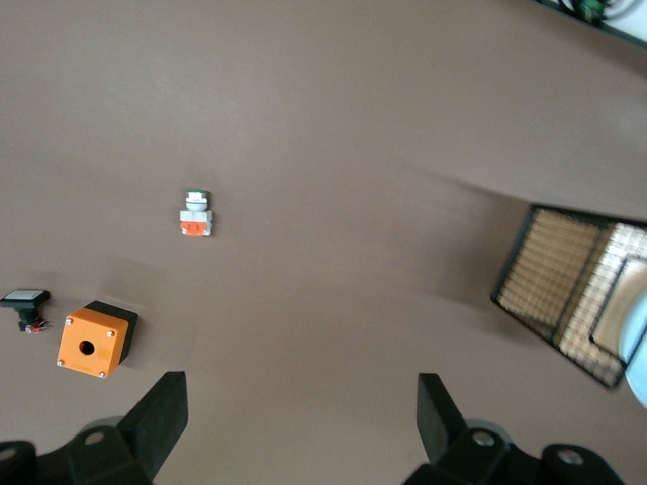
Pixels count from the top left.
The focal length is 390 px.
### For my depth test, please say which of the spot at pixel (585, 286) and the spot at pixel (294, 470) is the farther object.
spot at pixel (294, 470)

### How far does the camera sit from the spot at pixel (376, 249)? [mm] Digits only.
577

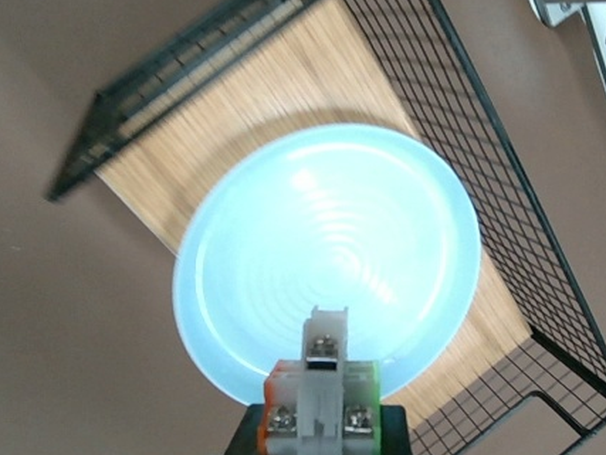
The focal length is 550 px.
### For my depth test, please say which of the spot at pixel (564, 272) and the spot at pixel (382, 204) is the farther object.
spot at pixel (382, 204)

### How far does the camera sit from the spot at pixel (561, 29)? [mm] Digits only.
495

